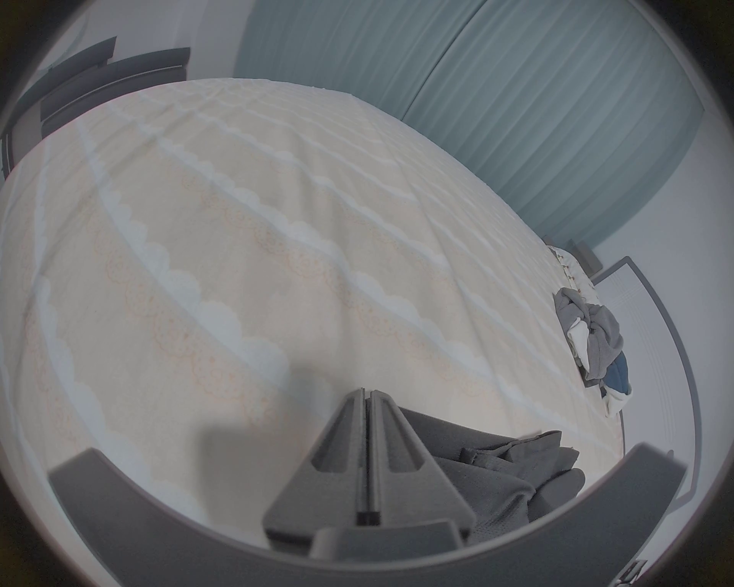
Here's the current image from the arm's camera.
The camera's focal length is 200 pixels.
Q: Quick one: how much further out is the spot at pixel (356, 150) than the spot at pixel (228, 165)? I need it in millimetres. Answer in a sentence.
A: Along the optical axis, the spot at pixel (356, 150) is offset behind the spot at pixel (228, 165) by 124 millimeters.
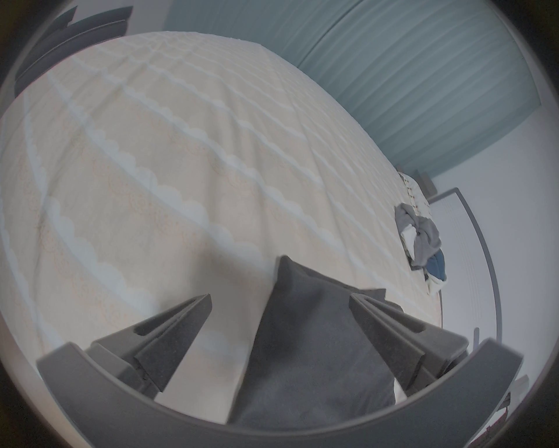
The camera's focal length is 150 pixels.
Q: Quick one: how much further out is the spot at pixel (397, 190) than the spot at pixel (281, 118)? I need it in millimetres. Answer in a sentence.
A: Along the optical axis, the spot at pixel (397, 190) is offset behind the spot at pixel (281, 118) by 423 millimeters.
